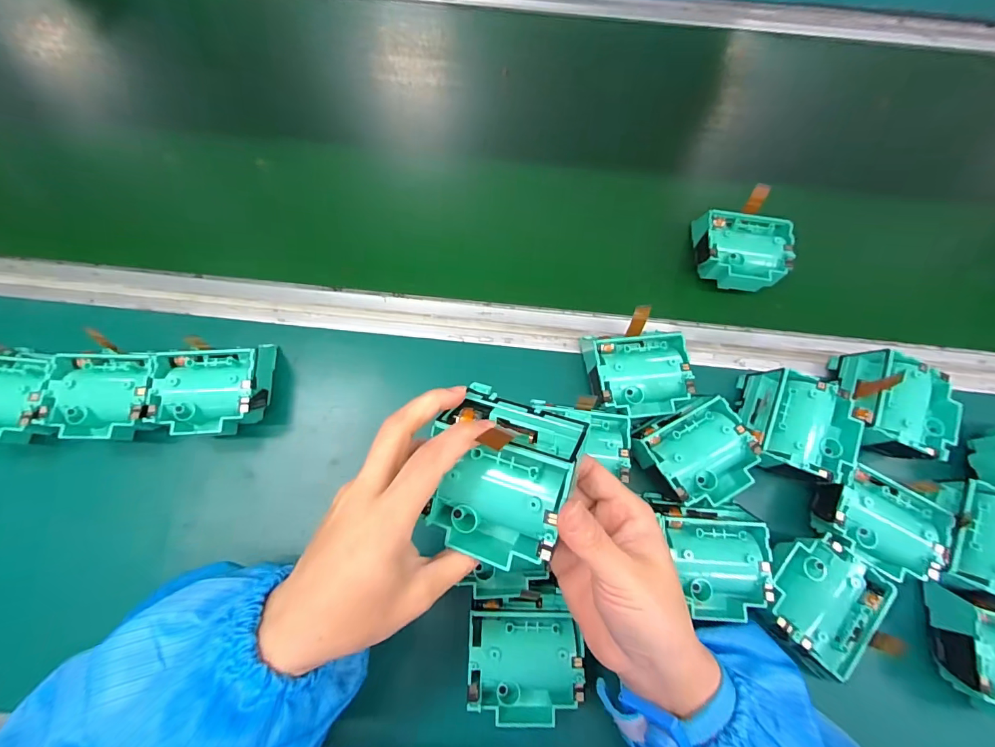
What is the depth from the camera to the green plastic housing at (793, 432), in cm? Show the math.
Edge pixels: (743, 424), (863, 424)
True size across the line of sight: about 9.5 cm
Apparent size = 863 - 743 = 120 px
Focal length: about 430 px
Depth = focal length * true size / apparent size = 430 * 9.5 / 120 = 34.0 cm
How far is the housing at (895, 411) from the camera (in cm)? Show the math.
Edge pixels: (830, 378), (949, 378)
True size across the line of sight: about 9.6 cm
Apparent size = 949 - 830 = 119 px
Depth = focal length * true size / apparent size = 430 * 9.6 / 119 = 34.7 cm
